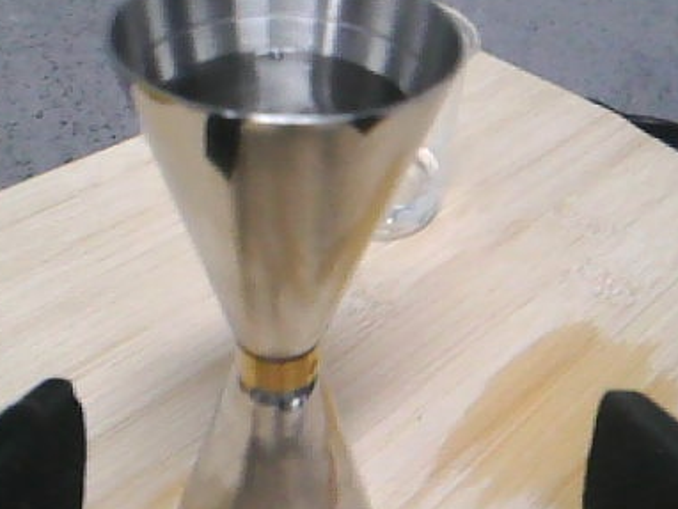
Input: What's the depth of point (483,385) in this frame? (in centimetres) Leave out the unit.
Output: 22.1
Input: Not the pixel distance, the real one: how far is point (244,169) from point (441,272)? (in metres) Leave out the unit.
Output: 0.156
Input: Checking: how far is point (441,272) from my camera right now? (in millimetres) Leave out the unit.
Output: 253
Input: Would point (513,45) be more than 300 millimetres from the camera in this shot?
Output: yes
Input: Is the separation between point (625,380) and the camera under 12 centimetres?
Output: no
